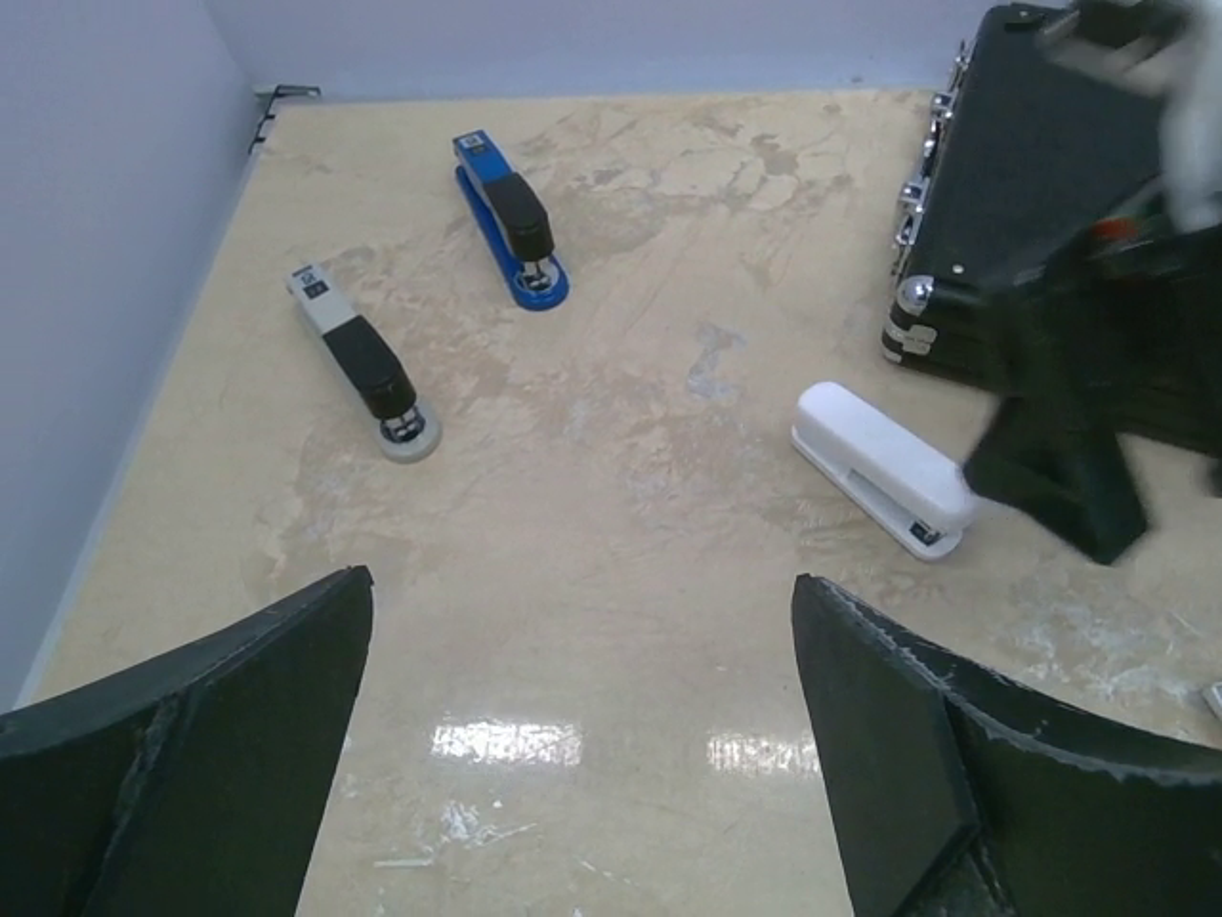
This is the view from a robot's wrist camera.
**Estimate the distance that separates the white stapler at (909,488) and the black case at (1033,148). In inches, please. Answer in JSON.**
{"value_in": 9.7}

